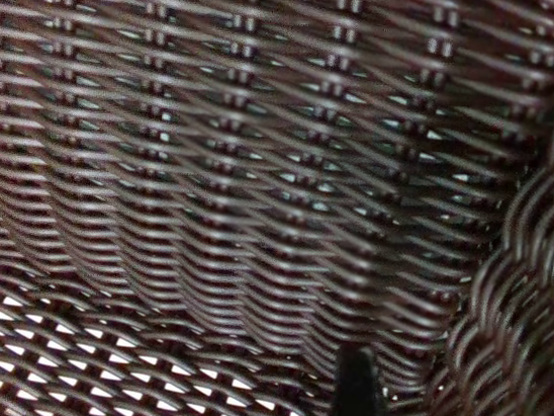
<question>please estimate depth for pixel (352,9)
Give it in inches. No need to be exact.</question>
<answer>6 inches.</answer>
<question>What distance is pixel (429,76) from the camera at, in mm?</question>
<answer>153 millimeters.</answer>
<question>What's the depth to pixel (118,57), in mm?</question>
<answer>178 millimeters.</answer>
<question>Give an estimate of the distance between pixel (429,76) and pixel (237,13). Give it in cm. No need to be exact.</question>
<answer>5 centimeters.</answer>
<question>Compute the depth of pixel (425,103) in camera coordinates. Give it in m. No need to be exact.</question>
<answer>0.16 meters.</answer>
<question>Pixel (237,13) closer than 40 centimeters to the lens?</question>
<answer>Yes.</answer>
